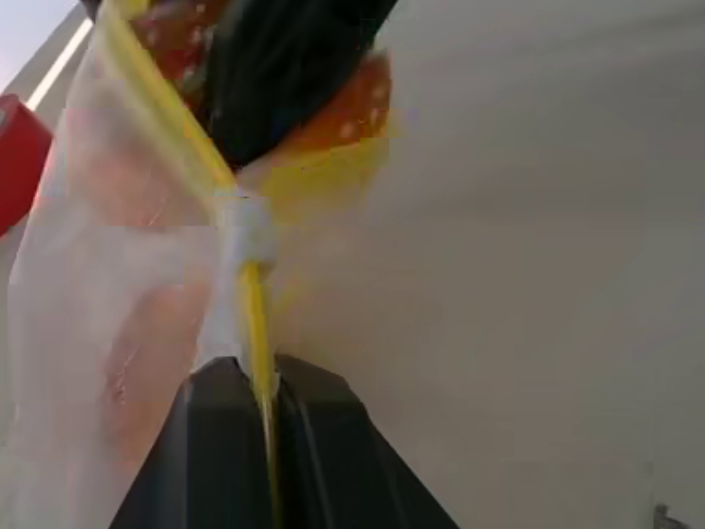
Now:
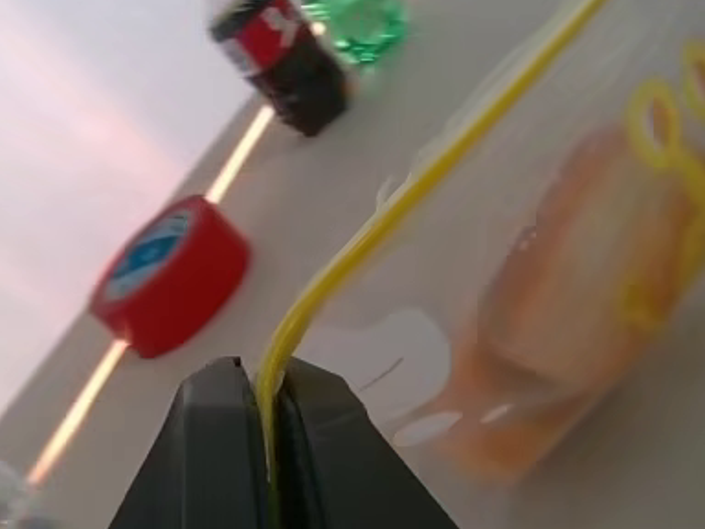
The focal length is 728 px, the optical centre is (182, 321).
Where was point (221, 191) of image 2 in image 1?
[37, 101]
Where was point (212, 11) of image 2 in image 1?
out of view
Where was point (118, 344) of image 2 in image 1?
out of view
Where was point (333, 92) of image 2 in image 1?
hidden
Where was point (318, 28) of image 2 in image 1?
out of view
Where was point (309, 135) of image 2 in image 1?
hidden
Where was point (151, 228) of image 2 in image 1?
out of view
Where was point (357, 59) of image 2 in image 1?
out of view
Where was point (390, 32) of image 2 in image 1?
out of view
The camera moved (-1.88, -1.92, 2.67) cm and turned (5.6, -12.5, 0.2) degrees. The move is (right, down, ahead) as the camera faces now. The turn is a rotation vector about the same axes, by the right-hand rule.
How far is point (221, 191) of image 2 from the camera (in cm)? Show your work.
In image 1: (37, 101)
Lens distortion: small
With the camera's turn undone = (37, 101) rotated by (-5.6, 12.5, -0.2) degrees = (199, 180)
Disparity in x = 199 - 221 = -22 px
Pixels from centre = 199 - 182 = 17 px
Depth = (focal length · move right - pixels from centre · move ahead) / disparity = (728 · (-1.88) - 17 · 2.67) / (-22) = (-1368.64 - 45.39) / (-22) = -1414.03 / (-22) = 64.3 cm
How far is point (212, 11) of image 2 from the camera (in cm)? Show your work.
In image 1: out of view, so can't triangulate
Estimated depth ≈ 52.6 cm
